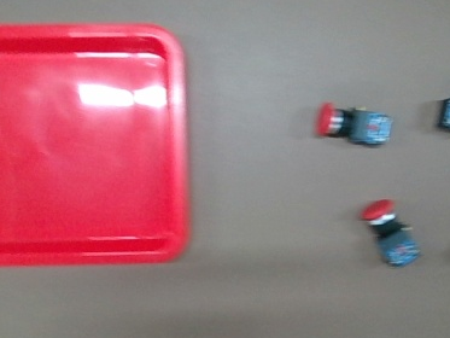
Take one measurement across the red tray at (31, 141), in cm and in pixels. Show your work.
Actual size: about 25.9 cm
Edges: (26, 25), (30, 263)
Apparent size = sqrt((30 - 26)^2 + (263 - 25)^2) = 238 px
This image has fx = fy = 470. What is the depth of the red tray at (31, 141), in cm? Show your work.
Depth = focal length * actual size / apparent size = 470 * 25.9 / 238 = 51.1 cm
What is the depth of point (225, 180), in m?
0.558
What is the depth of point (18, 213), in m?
0.551
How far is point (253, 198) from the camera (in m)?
0.562
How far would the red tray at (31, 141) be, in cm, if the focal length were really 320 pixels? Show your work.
Depth = focal length * actual size / apparent size = 320 * 25.9 / 238 = 34.8 cm
